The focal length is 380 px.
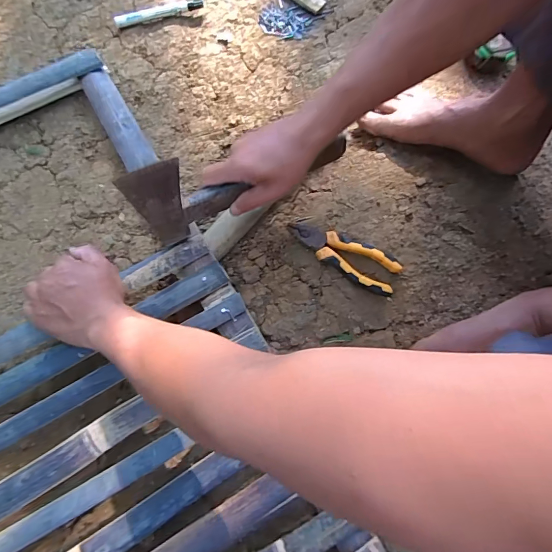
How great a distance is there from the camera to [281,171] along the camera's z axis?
409 mm

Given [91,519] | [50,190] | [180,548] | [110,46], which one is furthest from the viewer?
[110,46]

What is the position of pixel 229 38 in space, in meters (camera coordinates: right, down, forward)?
(-0.076, -0.384, 0.595)

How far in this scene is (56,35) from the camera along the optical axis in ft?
1.92

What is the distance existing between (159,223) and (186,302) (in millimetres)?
103

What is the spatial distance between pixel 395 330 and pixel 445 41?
32.8 cm

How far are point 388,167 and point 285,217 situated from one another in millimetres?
164

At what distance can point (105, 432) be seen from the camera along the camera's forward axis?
1.397ft

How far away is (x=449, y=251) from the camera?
534 mm

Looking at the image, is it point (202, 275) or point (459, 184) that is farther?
point (459, 184)

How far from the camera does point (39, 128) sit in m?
0.54

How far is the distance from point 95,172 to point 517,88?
55.2 centimetres

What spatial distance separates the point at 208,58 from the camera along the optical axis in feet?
1.92

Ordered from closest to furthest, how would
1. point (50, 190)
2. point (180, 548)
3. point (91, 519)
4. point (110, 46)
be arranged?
point (180, 548)
point (91, 519)
point (50, 190)
point (110, 46)

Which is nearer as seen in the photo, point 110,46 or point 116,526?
point 116,526

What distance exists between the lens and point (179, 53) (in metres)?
0.58

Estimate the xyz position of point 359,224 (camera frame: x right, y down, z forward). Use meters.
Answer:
(0.114, -0.073, 0.534)

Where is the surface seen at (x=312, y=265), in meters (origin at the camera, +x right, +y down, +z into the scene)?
(0.047, -0.015, 0.510)

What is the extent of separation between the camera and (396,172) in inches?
21.54

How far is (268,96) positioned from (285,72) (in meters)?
0.06

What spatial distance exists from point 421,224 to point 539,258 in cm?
17.4

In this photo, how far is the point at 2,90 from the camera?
1.665 feet

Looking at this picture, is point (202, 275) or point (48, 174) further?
point (48, 174)
